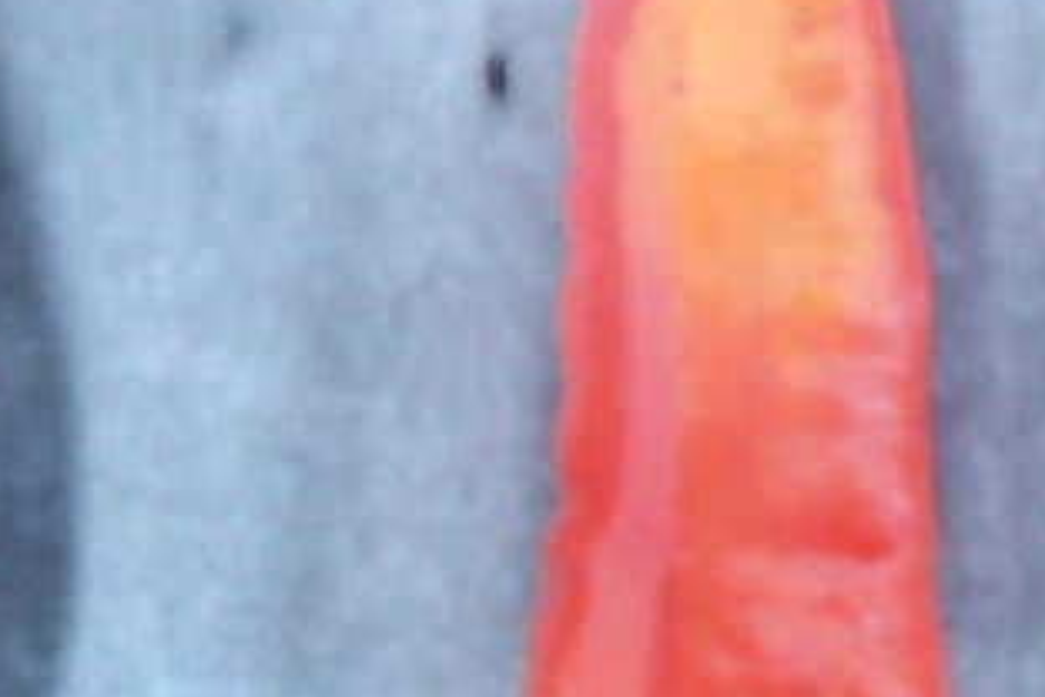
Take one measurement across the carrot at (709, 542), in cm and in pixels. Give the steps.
Actual span ≈ 2.9 cm
Endpoints: (547, 542), (932, 542)
Apparent span = 932 - 547 = 385 px
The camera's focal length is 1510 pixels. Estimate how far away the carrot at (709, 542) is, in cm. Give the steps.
Distance from the camera = focal length * actual span / apparent span = 1510 * 2.9 / 385 = 11.4 cm
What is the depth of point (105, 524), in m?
0.147
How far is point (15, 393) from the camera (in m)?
0.147
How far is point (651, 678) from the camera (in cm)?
10.7
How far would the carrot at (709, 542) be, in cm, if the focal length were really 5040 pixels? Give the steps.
Distance from the camera = focal length * actual span / apparent span = 5040 * 2.9 / 385 = 38.0 cm
